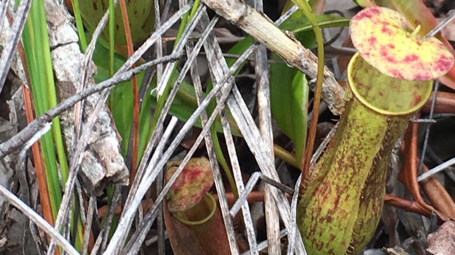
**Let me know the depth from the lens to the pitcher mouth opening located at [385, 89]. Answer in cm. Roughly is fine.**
30 centimeters.

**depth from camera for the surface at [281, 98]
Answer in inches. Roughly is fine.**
15 inches.

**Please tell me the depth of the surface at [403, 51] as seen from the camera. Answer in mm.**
289 millimeters.

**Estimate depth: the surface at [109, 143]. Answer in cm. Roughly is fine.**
33 centimeters.

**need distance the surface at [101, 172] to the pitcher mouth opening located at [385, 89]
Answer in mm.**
106 millimeters.

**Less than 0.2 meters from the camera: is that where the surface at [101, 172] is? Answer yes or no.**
No.

